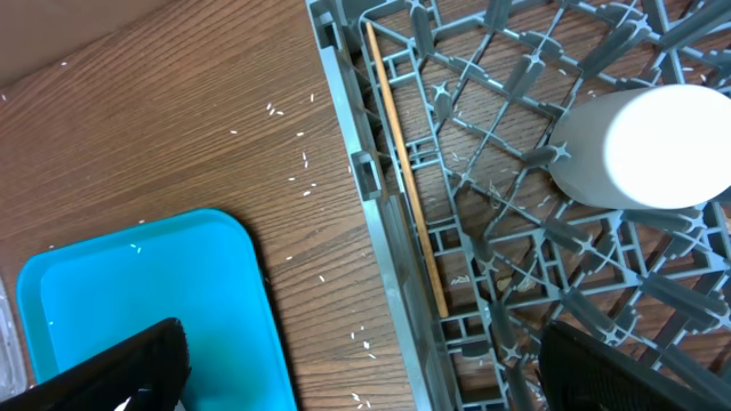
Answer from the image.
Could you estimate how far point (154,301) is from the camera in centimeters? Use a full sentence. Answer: Point (154,301) sits 38.1 cm from the camera.
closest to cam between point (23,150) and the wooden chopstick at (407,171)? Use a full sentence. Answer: Of point (23,150) and the wooden chopstick at (407,171), the one in front from the camera's view is the wooden chopstick at (407,171).
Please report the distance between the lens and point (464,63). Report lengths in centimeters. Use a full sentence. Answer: The picture puts point (464,63) at a depth of 28.4 cm.
